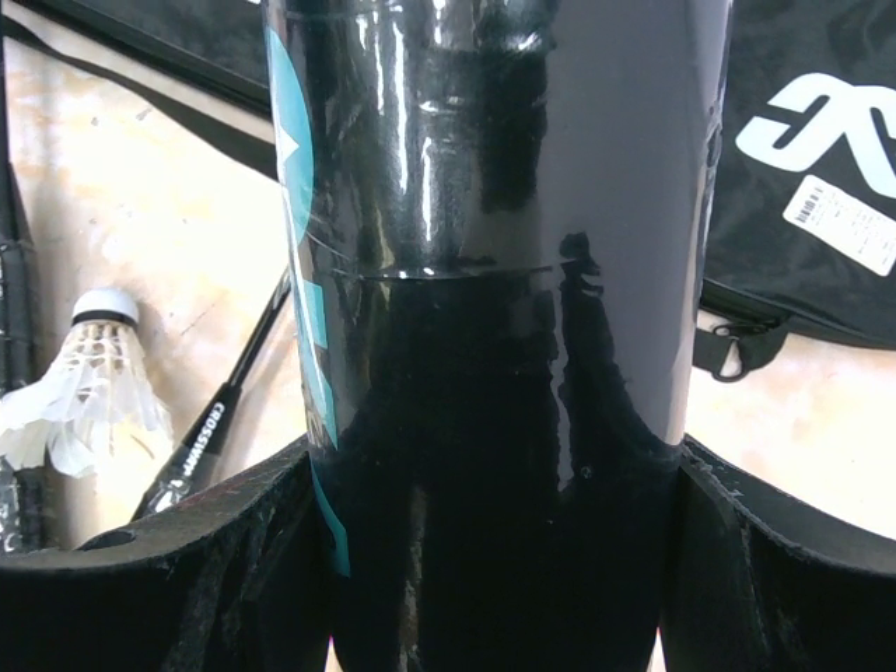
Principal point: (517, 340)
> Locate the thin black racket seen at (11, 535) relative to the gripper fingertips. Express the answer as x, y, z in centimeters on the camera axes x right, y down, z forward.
-21.4, 6.4, 10.9
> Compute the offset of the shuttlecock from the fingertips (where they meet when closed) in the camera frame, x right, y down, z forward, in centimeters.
-16.8, 0.6, 9.2
